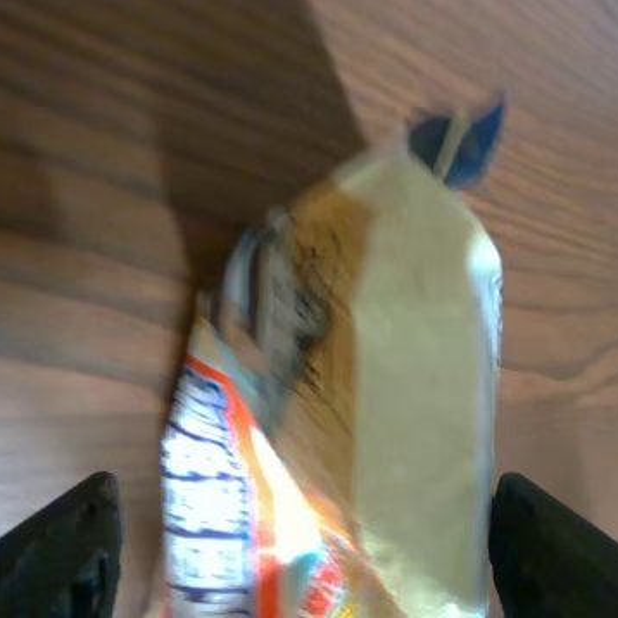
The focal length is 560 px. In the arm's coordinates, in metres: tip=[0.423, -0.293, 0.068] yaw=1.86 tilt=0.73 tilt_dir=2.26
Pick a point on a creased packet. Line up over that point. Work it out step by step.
Creased packet: at (328, 437)
Spot straight below the gripper: (295, 506)
Gap right in the image ≈ 0.001 m
Gap up in the image ≈ 0.014 m
Image right, in the arm's axes = (cos(yaw), sin(yaw)) = (cos(1.86), sin(1.86)) = (-0.285, 0.958)
Image up, in the arm's axes = (-sin(yaw), cos(yaw)) = (-0.958, -0.285)
Move = gap right × image right + gap up × image up = 0.001 × (-0.285, 0.958) + 0.014 × (-0.958, -0.285) = (-0.014, -0.003) m
Target = tip + move = (0.423, -0.293) + (-0.014, -0.003) = (0.409, -0.296) m
Length of the move = √((-0.014)² + (-0.003)²) = 0.014 m
Lined up before the move (within 0.02 m)? 0.014 < 0.02, so yes
